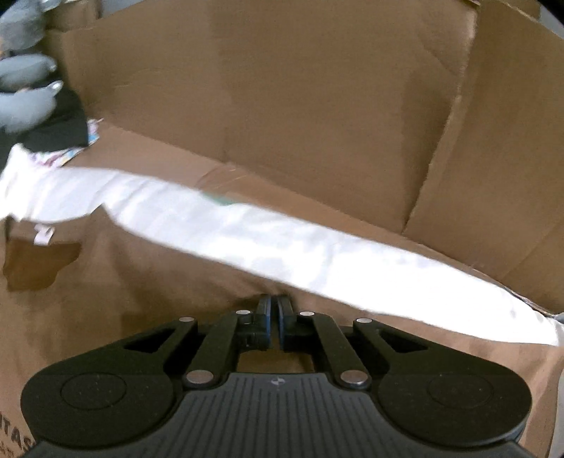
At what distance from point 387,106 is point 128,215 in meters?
0.221

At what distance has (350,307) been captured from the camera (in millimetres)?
154

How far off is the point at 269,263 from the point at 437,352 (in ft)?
0.413

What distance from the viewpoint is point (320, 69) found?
6.33 inches

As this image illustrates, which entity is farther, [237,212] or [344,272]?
[237,212]

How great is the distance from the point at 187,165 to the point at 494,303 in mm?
328

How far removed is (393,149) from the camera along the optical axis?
0.526 ft

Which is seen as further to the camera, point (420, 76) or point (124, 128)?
point (124, 128)

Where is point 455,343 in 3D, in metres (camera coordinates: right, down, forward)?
(0.114, 0.066, 0.133)

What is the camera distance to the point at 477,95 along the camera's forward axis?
9.6cm

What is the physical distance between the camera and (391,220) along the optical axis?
199 mm

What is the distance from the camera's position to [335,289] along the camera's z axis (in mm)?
161

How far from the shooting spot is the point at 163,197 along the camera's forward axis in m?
0.216

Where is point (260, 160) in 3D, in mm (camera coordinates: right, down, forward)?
(-20, -81, 249)

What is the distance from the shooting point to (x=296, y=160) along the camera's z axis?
0.736 feet

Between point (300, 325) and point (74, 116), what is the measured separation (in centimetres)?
46.5

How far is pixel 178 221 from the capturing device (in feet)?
0.644

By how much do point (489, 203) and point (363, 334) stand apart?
0.462 feet

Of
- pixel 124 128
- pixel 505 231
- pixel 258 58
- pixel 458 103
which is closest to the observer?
pixel 458 103

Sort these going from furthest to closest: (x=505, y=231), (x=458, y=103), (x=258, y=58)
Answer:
(x=258, y=58) → (x=505, y=231) → (x=458, y=103)

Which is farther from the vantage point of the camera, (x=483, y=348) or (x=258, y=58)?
(x=258, y=58)

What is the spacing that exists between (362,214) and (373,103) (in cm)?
9.3

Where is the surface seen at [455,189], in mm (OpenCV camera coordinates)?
(119, -36, 146)
